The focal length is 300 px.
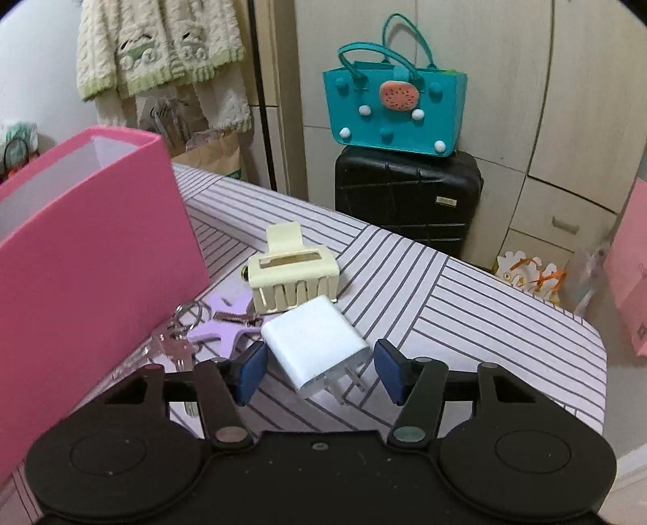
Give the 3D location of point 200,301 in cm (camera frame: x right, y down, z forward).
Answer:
(-8.3, 1.5, 19.9)

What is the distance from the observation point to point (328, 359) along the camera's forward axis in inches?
5.71

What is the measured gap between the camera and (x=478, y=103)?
0.62 m

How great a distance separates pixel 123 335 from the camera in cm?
16.0

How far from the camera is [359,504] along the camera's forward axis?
0.04 meters

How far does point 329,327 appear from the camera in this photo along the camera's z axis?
0.516ft

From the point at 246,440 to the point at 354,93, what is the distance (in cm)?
72.3

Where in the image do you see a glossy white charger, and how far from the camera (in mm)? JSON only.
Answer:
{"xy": [313, 343], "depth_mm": 151}

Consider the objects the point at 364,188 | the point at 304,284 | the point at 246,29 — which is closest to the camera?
the point at 304,284

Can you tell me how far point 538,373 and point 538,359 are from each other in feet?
0.03

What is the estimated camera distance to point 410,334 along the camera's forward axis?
0.580 ft

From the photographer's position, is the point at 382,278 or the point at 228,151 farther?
the point at 228,151

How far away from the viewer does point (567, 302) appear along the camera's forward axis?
696 millimetres

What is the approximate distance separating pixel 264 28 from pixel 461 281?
44.54 inches

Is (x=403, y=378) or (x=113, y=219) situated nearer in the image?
(x=403, y=378)

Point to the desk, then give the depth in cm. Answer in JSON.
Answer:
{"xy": [425, 291], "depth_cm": 20.0}

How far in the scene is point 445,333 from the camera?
0.17 m

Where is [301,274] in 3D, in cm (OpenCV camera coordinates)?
(-1.0, -0.4, 17.2)

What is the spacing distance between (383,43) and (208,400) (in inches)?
34.00
